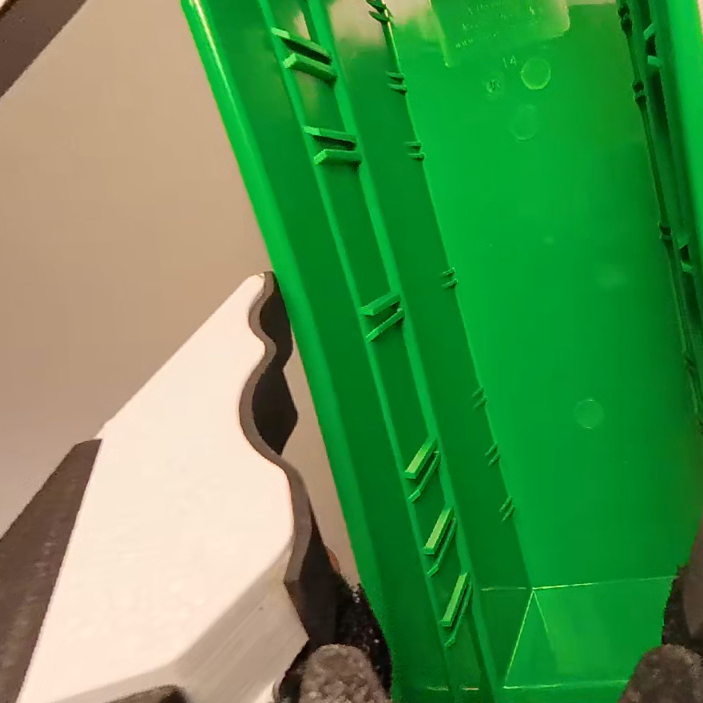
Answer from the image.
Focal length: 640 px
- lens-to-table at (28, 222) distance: 34 cm.
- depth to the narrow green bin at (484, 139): 19 cm.
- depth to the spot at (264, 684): 8 cm.
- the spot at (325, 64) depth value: 17 cm.
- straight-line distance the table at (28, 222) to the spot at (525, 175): 24 cm.
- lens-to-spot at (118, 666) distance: 7 cm.
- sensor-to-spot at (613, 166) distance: 18 cm.
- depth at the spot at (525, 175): 19 cm.
